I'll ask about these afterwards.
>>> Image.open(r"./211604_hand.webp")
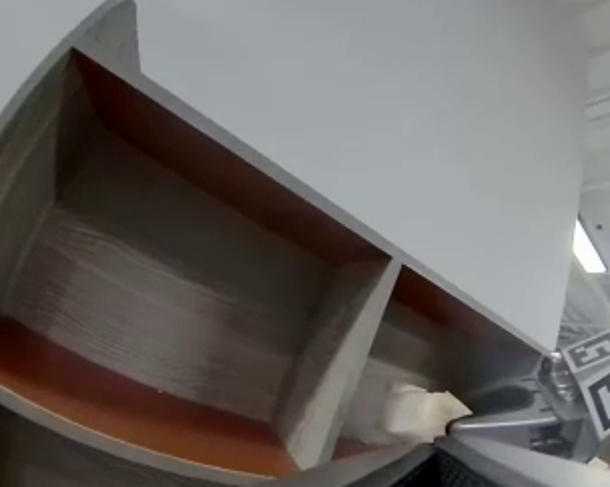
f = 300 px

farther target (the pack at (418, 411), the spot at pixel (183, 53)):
the spot at pixel (183, 53)
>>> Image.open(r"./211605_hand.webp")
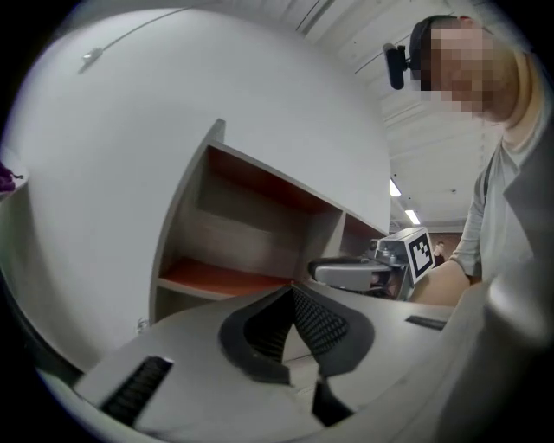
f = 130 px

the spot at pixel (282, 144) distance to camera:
0.374 metres
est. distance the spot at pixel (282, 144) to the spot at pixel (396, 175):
2.892 metres
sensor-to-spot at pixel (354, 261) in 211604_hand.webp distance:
0.324 metres
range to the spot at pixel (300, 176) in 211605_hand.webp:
0.397 metres
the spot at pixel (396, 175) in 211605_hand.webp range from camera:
2.016 metres
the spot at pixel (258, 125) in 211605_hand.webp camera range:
0.339 metres
